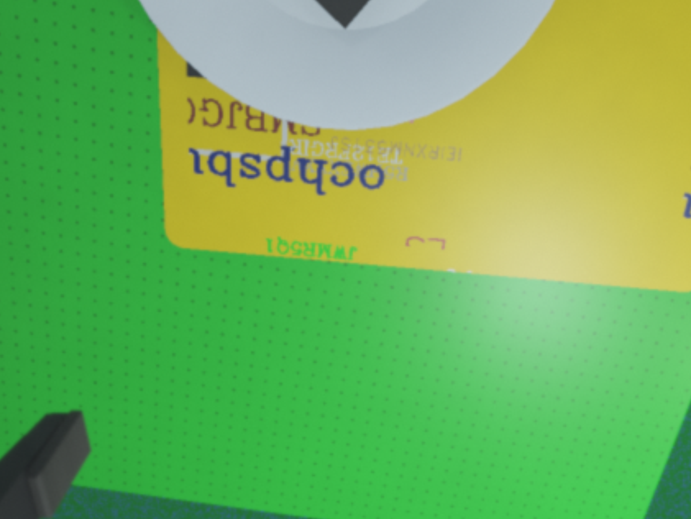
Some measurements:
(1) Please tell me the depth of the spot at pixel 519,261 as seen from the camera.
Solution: Approx. 42.8 centimeters
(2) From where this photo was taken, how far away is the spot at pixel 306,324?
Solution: Approx. 45.3 centimeters
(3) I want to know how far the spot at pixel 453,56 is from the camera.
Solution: Approx. 37.4 centimeters
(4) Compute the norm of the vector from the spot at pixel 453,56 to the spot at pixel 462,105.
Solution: Approx. 3.1 centimeters
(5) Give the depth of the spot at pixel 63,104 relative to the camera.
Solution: Approx. 41.2 centimeters
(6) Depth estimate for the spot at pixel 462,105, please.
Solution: Approx. 39.6 centimeters
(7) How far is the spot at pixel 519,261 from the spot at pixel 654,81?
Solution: Approx. 12.4 centimeters
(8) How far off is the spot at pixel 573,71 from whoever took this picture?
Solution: Approx. 38.5 centimeters
